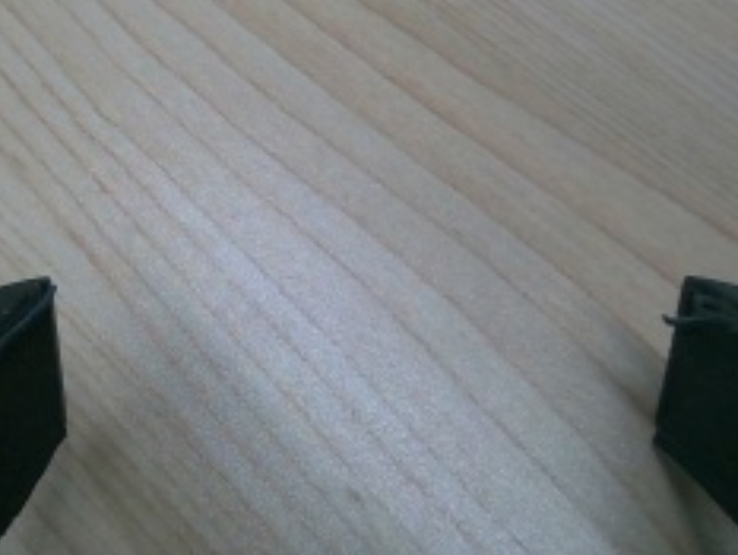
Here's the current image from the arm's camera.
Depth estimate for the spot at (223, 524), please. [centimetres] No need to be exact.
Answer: 10
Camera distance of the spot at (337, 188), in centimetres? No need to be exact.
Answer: 12
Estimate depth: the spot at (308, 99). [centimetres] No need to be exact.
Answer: 13
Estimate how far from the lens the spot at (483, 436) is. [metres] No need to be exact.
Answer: 0.10
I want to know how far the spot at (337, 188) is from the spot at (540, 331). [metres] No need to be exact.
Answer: 0.04
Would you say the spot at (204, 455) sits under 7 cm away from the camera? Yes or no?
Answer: No
